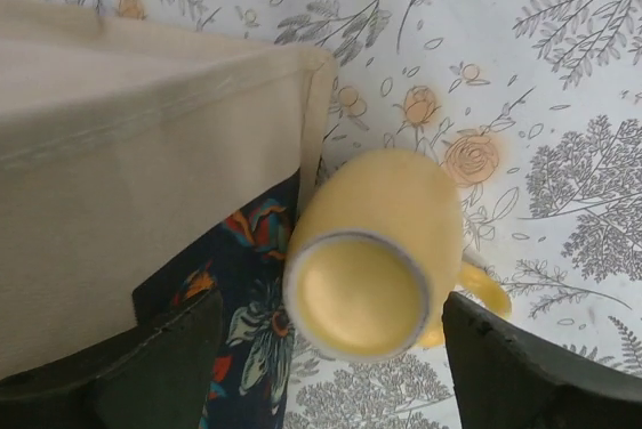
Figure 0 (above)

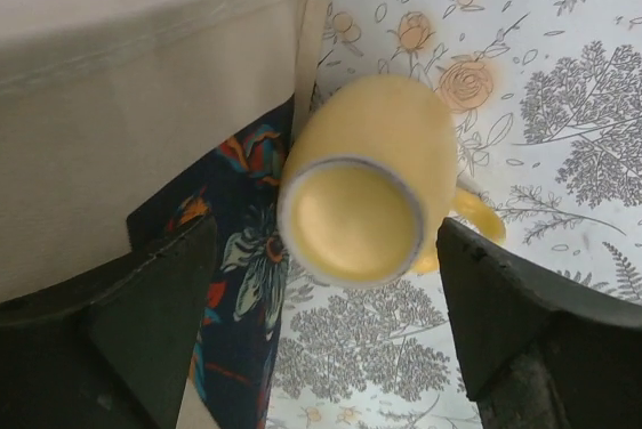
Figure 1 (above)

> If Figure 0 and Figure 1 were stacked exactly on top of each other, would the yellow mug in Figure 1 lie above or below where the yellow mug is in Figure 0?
above
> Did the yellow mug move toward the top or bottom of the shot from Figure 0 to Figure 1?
top
